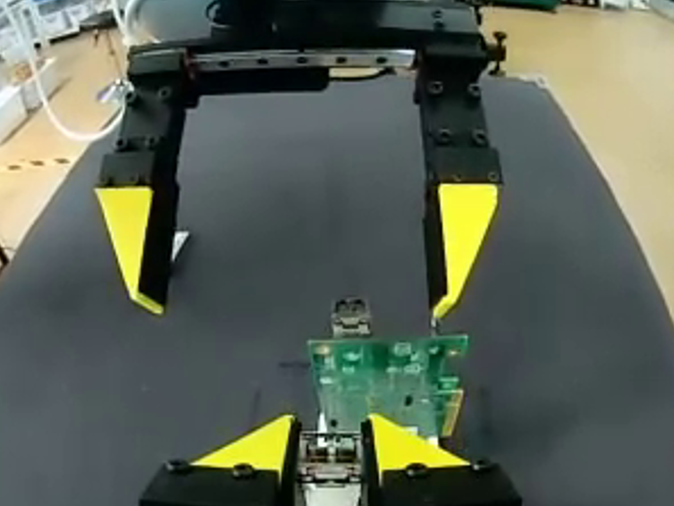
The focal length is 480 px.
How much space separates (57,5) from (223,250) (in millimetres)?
4299

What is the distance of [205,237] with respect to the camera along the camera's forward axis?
1.511ft

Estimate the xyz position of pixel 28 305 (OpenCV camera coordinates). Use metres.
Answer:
(-0.315, 0.053, 0.415)

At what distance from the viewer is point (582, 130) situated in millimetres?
1913

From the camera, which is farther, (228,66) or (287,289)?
(287,289)

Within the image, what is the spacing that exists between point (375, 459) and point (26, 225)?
6.892ft

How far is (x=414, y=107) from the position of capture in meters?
0.605

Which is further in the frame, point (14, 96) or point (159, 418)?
point (14, 96)

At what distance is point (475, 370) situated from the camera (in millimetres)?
331

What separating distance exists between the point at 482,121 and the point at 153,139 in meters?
0.110

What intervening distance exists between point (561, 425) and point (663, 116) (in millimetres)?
2404

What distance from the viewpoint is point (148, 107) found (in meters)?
0.158

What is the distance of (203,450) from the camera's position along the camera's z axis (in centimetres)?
30.3

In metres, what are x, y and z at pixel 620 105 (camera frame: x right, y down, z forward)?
(1.439, -0.754, 2.057)

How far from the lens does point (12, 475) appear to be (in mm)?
286

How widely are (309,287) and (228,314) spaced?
0.072 m

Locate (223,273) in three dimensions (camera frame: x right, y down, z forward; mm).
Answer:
(-102, 18, 424)

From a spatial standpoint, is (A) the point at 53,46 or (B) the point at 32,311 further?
(A) the point at 53,46

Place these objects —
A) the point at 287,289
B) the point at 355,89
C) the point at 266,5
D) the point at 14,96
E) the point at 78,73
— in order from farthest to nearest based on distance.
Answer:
the point at 78,73
the point at 14,96
the point at 355,89
the point at 287,289
the point at 266,5

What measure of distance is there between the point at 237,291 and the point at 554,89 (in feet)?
7.657

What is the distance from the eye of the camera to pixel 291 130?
591 mm

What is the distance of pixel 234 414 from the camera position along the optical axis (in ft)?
1.061

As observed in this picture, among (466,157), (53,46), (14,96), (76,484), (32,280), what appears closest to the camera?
(466,157)
